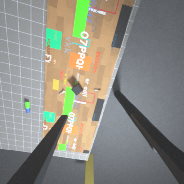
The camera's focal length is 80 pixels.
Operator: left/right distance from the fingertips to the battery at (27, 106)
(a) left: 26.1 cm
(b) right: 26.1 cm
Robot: a
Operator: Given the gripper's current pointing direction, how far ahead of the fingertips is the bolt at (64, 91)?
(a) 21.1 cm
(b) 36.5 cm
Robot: a
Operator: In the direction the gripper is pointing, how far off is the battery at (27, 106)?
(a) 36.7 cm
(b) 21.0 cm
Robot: b
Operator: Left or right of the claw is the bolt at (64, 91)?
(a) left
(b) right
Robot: a
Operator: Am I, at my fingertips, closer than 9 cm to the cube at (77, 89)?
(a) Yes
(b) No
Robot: b
